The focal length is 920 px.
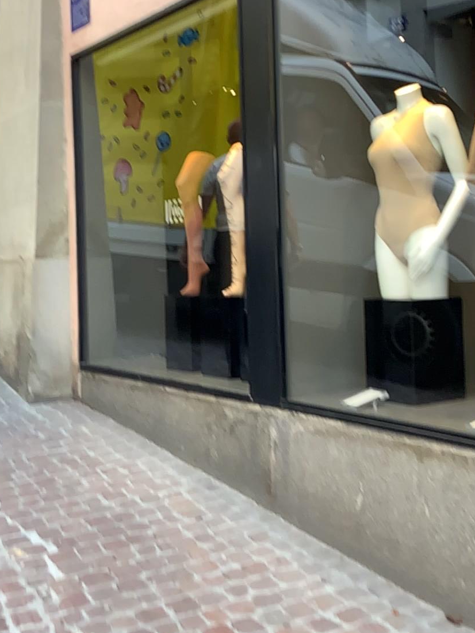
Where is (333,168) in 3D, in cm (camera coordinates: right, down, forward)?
(40, -62, 381)

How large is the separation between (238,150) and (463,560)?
1.76 metres

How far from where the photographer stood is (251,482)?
3902mm

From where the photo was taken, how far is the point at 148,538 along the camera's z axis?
347 cm

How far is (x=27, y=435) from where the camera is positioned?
462 cm

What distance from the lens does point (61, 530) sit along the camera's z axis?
3.52 metres

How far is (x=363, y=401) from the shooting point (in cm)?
358

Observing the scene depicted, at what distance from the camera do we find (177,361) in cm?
440

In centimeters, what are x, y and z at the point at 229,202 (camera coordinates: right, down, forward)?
(-3, -46, 368)

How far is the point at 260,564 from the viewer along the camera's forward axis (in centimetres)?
328

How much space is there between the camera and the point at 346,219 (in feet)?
12.6

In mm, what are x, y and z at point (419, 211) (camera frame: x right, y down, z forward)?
(697, -402, 3469)

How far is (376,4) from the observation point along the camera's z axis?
12.8 ft
